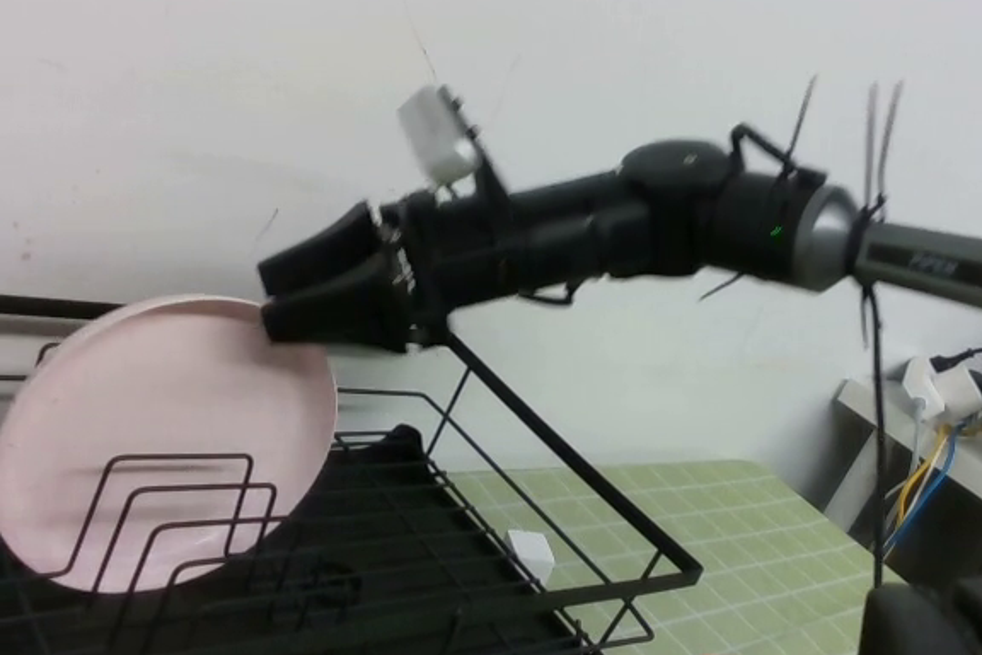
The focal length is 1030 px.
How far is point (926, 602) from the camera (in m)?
0.104
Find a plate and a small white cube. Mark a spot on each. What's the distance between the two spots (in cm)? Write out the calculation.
Plate: at (176, 379), depth ≈ 55.5 cm
Small white cube: at (532, 550), depth ≈ 79.3 cm
Difference in the image plane ≈ 22.9 cm
Depth difference = 79.3 − 55.5 = 23.8 cm
Total distance = √(difference in the image plane² + depth difference²) = √(22.9² + 23.8²) = 33.0 cm
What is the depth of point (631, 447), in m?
1.112
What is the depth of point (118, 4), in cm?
57.3
